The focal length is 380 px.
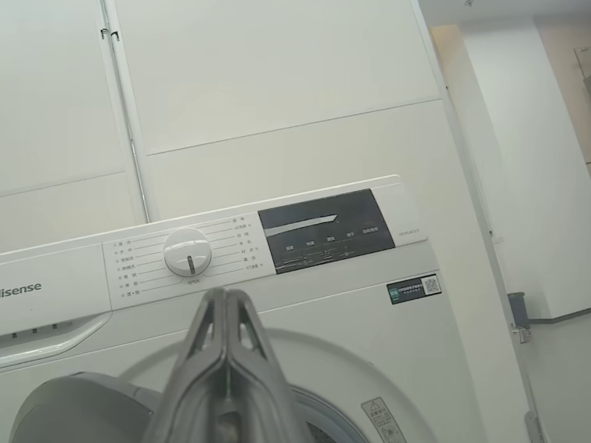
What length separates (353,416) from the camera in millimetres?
395

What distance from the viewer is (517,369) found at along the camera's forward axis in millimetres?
1078

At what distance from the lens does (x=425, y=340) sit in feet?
1.35

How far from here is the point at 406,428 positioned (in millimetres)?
404

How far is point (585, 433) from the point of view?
4.818 ft

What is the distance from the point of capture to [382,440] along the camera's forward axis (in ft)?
1.30
